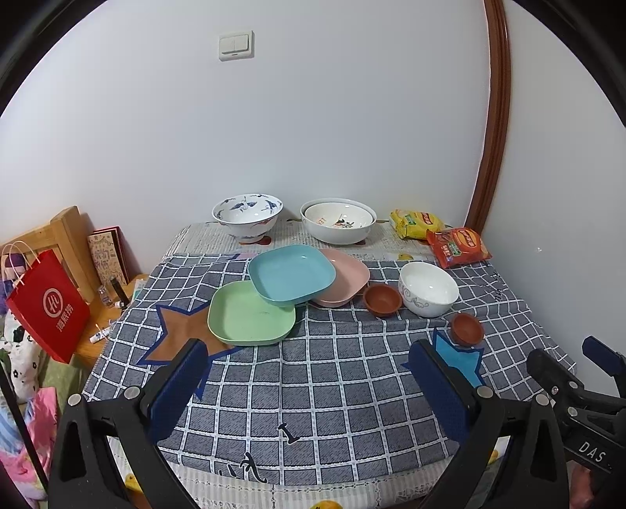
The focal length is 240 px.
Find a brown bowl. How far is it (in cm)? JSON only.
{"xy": [382, 300], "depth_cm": 44.2}
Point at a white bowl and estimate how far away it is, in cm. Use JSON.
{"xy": [429, 288], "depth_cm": 44.7}
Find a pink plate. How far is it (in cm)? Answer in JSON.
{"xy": [348, 278], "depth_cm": 49.2}
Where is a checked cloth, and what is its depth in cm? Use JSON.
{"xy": [333, 384], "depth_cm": 31.4}
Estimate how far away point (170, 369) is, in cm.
7.7
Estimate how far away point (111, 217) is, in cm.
62.6
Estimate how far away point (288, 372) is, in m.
0.33
